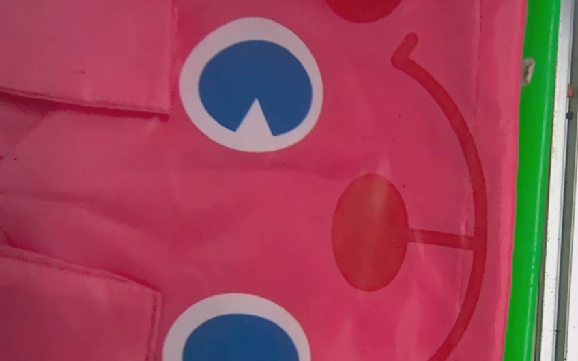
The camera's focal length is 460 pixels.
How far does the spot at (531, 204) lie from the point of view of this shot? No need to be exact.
around 18 cm
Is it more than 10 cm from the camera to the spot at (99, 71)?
yep
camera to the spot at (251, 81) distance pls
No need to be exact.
around 19 cm
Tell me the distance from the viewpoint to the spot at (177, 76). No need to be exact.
around 20 cm
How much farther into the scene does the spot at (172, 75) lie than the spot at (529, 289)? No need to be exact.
around 3 cm
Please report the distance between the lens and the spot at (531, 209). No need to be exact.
around 18 cm
